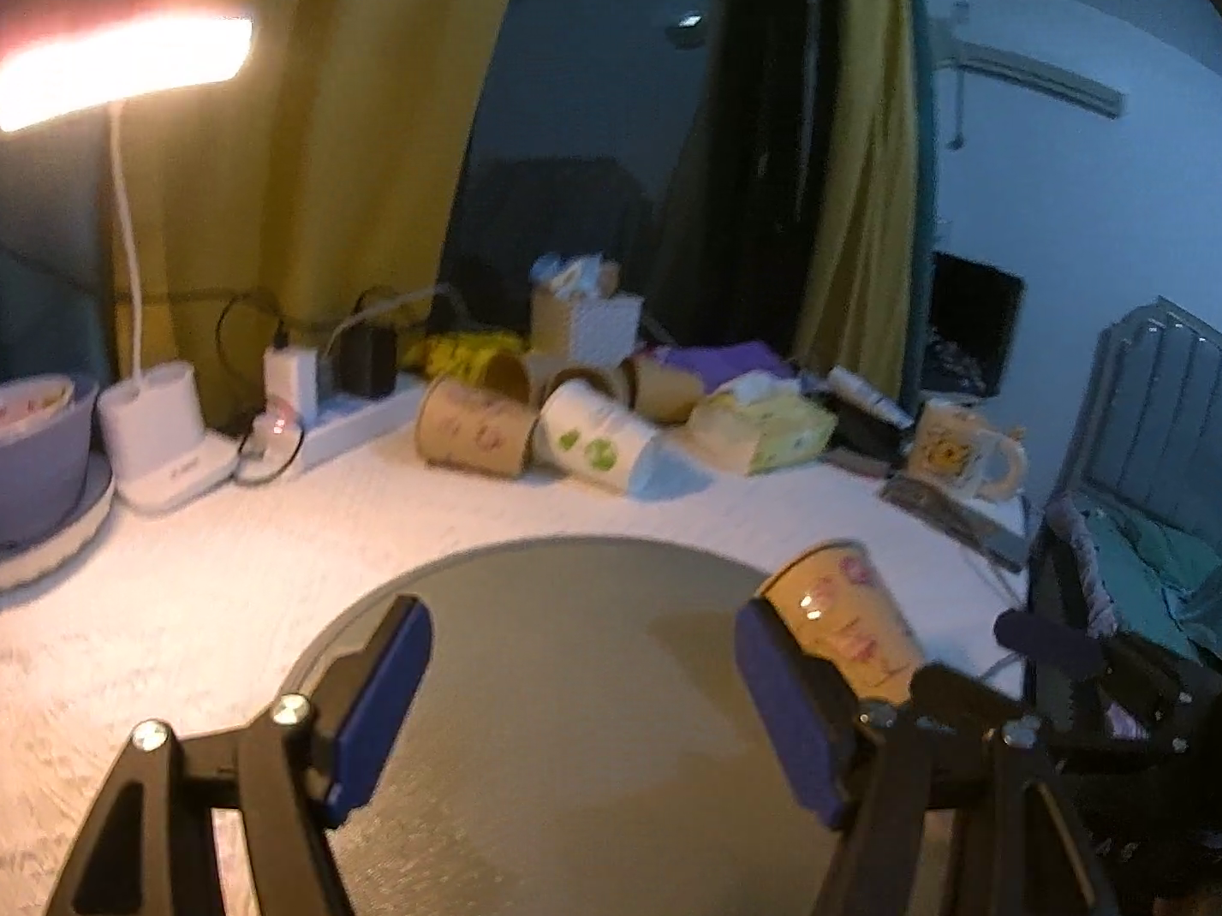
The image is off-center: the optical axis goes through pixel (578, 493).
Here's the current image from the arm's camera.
**What is the camera-relative position of the tissue pack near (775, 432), in millimetres, with the axes x right, y down, z forward?**
(175, -38, 443)

